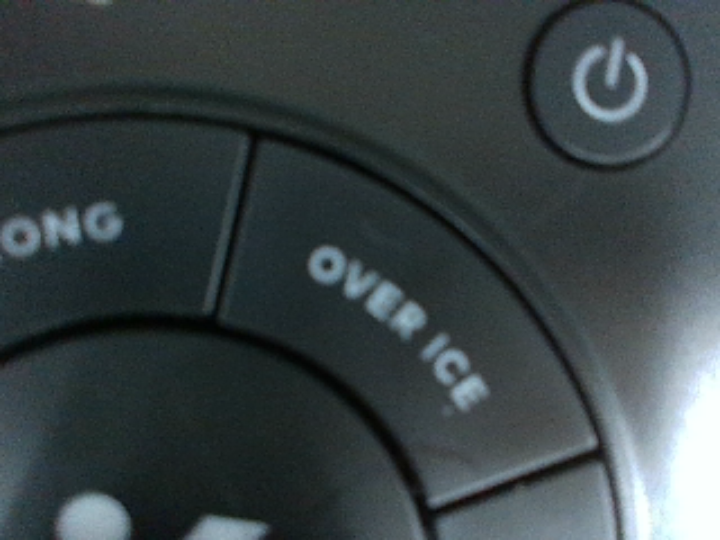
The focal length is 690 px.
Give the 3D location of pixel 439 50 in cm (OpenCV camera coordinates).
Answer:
(0.5, -1.5, 4.8)

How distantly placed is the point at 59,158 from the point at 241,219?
1.2 cm

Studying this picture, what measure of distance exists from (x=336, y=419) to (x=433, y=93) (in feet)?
0.077

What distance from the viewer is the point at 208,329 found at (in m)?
0.046

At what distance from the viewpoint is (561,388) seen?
4.9 centimetres

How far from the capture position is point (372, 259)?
0.047 m

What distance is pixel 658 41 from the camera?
0.165ft

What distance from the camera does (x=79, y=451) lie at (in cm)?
4.5

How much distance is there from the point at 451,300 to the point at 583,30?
0.070ft

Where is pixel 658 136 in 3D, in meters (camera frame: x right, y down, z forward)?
(0.021, -0.010, 0.051)

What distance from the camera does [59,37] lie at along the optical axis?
45 mm

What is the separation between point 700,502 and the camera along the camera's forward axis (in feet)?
0.170

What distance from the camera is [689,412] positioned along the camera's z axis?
0.051 m

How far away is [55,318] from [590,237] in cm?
3.7

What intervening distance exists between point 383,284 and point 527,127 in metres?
0.015

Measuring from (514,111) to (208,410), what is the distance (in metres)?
0.030

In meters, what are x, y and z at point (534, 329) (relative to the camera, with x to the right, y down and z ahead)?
(0.012, 0.004, 0.049)

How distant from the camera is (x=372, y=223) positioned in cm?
4.7
